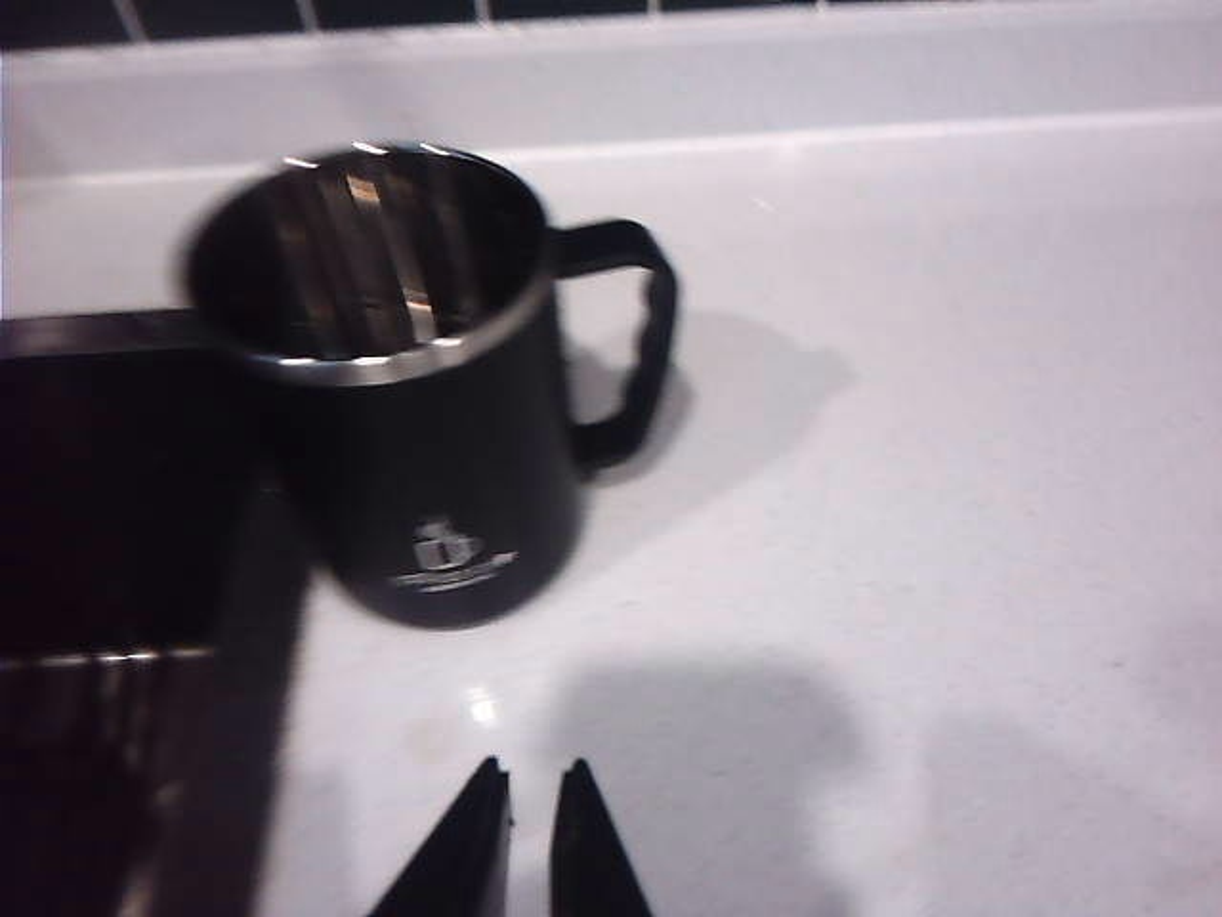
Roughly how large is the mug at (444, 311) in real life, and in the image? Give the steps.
Actual size ≈ 12.6 cm
Edges: (359, 143), (566, 552)
Size in pixels = √((566 - 359)² + (552 - 143)²) = 458 px
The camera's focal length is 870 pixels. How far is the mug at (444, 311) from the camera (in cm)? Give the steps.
Depth = focal length × actual size / size in pixels = 870 × 12.6 / 458 = 23.9 cm
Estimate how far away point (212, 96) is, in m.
0.400
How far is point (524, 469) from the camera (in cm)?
22.3
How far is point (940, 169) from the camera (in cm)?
41.4
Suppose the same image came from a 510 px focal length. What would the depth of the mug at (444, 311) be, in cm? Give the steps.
Depth = focal length × actual size / size in pixels = 510 × 12.6 / 458 = 14.0 cm
